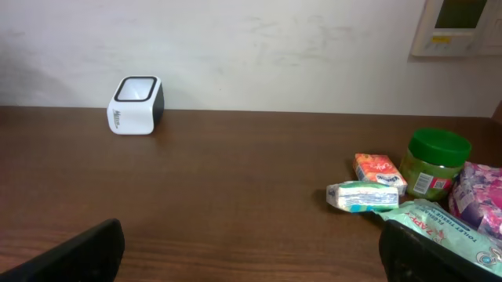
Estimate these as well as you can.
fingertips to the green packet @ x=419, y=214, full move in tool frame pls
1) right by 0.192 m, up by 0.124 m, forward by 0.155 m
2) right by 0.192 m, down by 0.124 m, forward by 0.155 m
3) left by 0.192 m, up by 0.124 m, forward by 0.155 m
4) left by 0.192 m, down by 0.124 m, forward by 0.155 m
2)
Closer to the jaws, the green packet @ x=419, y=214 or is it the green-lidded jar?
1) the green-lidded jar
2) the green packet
2)
